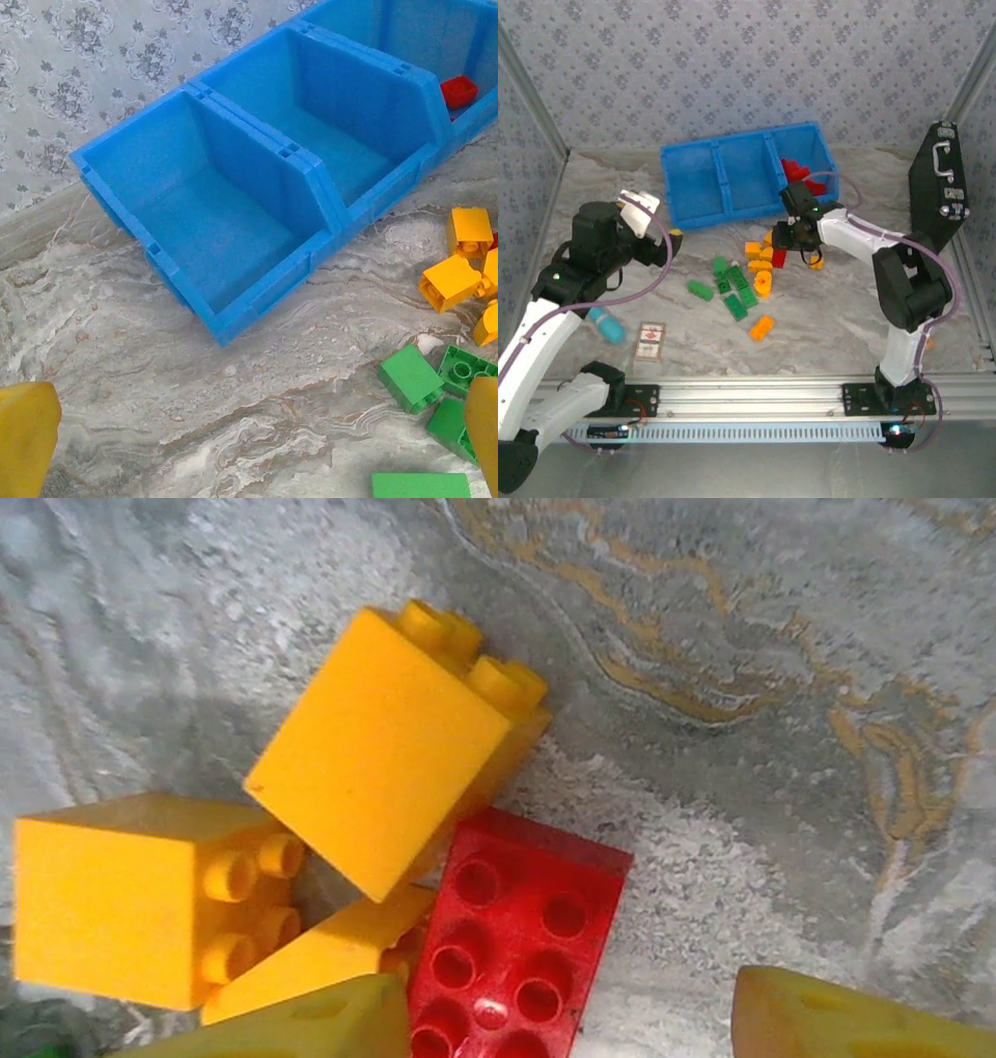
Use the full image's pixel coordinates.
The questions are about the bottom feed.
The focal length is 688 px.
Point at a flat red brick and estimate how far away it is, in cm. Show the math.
Pixel: (510, 976)
Edges: (413, 968), (580, 1019)
Apparent size = √((580 - 413)² + (1019 - 968)²) = 175 px
Real size ≈ 3.1 cm
Distance from the camera = focal length · real size / apparent size = 688 · 3.1 / 175 = 12.2 cm
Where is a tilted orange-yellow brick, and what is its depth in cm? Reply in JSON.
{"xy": [396, 753], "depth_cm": 11.0}
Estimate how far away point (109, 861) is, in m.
0.123
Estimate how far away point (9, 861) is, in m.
0.166
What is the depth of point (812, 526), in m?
0.125
